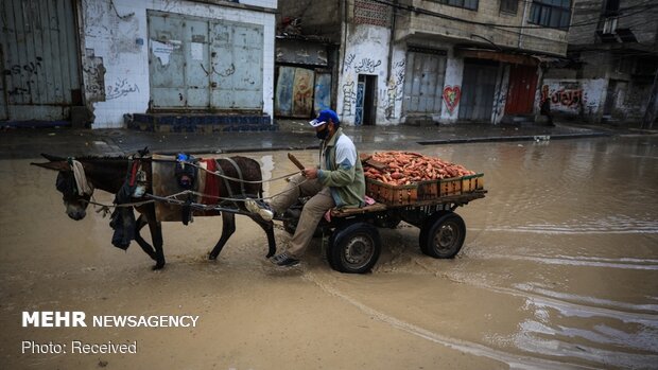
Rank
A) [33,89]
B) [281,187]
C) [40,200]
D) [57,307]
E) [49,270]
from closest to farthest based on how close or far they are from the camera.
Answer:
[57,307] → [49,270] → [40,200] → [281,187] → [33,89]

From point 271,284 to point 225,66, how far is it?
11.4 metres

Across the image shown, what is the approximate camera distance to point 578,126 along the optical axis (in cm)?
2438

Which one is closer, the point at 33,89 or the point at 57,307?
the point at 57,307

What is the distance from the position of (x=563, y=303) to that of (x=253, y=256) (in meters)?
3.33

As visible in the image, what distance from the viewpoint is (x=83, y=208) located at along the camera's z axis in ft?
13.0

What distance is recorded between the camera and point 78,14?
11.7 m

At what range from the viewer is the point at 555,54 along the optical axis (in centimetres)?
2281

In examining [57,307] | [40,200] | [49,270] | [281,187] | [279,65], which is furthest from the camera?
[279,65]

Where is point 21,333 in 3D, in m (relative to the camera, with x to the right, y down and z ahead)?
(-2.38, 1.15, 3.29)

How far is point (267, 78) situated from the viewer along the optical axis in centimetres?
1507

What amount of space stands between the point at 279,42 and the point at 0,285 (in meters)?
14.0

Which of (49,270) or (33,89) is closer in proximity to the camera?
(49,270)

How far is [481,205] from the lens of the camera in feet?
25.0

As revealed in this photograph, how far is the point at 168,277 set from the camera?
4328 mm

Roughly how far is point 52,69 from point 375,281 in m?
11.7

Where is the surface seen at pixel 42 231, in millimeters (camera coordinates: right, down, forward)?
(-3559, 581, 5297)

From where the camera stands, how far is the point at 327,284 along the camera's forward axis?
4344 millimetres

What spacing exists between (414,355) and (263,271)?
192cm

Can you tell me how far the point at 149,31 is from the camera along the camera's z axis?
1263cm

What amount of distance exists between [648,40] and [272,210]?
31.8 m

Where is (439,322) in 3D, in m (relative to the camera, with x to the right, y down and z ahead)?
(0.98, 1.22, 3.77)
